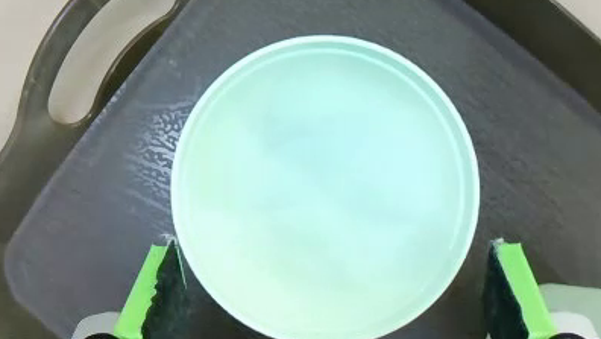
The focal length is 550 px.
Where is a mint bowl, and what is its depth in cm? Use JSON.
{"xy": [325, 186], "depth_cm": 21.7}
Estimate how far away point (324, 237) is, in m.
0.213
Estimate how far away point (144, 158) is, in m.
0.238
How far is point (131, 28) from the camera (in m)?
0.243
